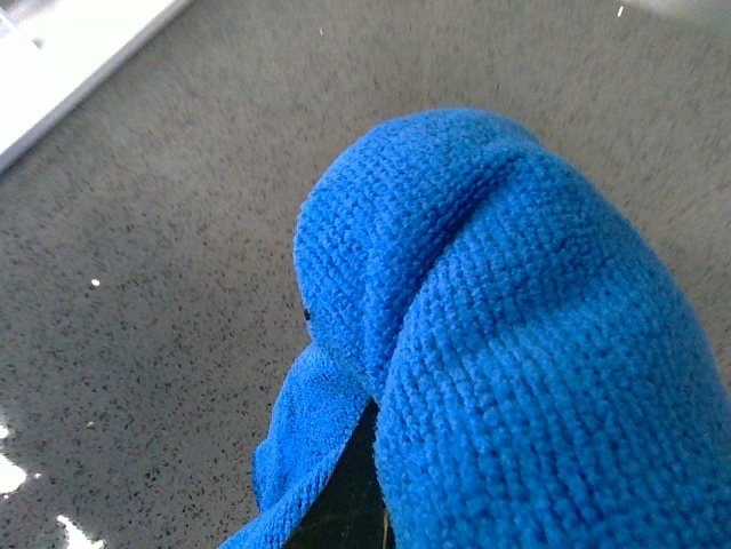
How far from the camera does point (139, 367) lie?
25.4cm

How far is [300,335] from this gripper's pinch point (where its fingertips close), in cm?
15.9

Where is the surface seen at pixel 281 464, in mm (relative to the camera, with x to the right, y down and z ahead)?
(-24, 53, 131)

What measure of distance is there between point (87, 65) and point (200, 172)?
139 mm

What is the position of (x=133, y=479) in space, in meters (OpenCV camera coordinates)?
(-0.119, 0.102, 0.231)

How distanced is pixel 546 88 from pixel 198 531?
1.103ft

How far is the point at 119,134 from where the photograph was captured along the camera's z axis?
32.1cm

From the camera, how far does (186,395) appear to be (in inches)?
9.66

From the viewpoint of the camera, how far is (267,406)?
240 mm

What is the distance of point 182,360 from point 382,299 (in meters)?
0.22

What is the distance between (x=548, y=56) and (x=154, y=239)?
0.966ft

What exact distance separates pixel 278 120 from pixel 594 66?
222 mm

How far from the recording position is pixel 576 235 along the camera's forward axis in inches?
2.51

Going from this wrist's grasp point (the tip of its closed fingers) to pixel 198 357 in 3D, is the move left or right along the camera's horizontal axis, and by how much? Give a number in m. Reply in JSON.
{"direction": "left", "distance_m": 0.101}

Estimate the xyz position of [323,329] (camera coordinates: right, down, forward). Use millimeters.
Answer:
(-7, 8, 77)

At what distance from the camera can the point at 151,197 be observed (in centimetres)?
29.8

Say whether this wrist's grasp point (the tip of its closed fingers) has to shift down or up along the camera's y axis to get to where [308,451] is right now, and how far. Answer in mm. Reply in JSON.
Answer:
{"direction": "down", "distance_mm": 22}

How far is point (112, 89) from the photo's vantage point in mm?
339

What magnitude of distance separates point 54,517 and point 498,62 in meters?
0.38

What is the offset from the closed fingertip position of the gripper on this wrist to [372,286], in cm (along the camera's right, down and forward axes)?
(-0.7, -2.2, -3.3)

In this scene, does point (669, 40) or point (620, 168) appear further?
point (669, 40)

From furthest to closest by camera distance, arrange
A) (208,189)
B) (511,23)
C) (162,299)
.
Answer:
(511,23)
(208,189)
(162,299)

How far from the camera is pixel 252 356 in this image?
25.1 centimetres

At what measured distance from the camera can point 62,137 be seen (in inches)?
12.76

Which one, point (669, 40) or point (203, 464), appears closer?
point (203, 464)

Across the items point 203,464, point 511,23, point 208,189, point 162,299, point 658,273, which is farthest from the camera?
point 511,23

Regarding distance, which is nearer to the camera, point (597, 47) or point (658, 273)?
point (658, 273)
